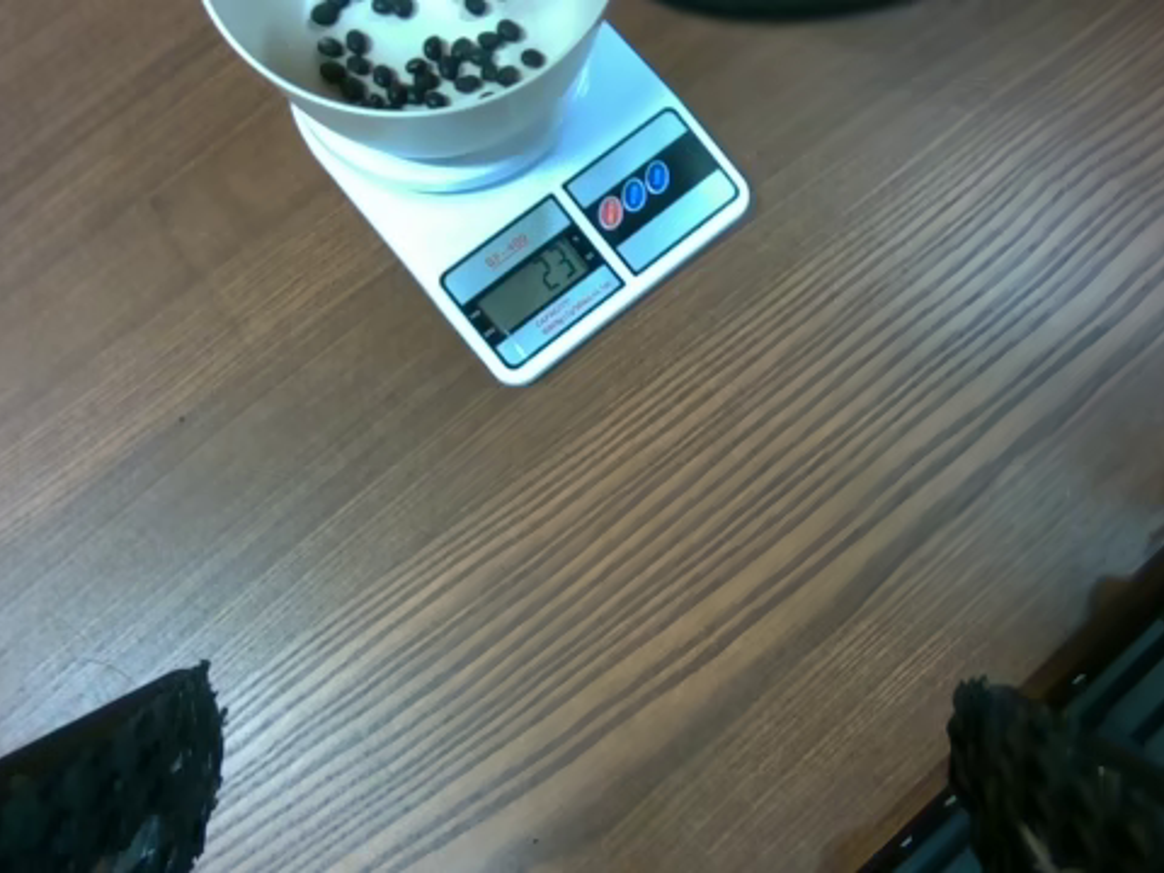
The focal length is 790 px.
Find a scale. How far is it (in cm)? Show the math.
Location: (534, 238)
Edges: (401, 258), (643, 63)
Size in pixels = sqrt((643 - 401)**2 + (258 - 63)**2) = 311 px
Real size ~ 15.0 cm
Depth = focal length * real size / size in pixels = 790 * 15.0 / 311 = 38.1 cm
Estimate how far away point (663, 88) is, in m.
0.376
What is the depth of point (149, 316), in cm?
37.3
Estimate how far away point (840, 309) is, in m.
0.384
